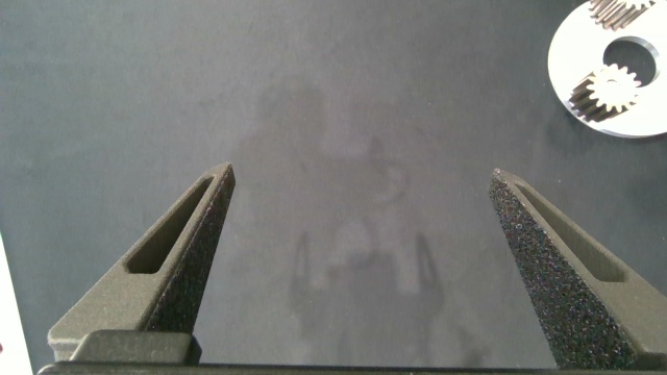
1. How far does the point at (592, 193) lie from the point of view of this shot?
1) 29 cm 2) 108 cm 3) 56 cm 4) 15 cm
1
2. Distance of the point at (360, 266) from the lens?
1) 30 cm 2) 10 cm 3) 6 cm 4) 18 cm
1
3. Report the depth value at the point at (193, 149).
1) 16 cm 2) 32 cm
2
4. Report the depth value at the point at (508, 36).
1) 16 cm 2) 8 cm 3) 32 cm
3
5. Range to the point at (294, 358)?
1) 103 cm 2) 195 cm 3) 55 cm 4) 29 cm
4
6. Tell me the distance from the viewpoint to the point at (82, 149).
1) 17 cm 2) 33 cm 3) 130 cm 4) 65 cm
2
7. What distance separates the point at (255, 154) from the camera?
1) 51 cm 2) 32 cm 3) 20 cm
2
